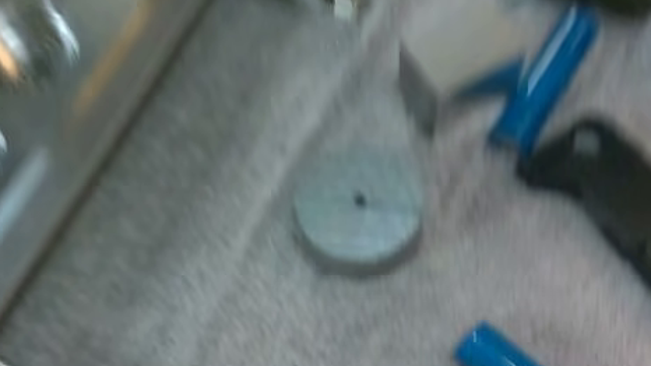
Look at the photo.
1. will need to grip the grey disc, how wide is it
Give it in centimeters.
5 cm.
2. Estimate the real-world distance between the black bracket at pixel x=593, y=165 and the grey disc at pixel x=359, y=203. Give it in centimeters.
10 cm.
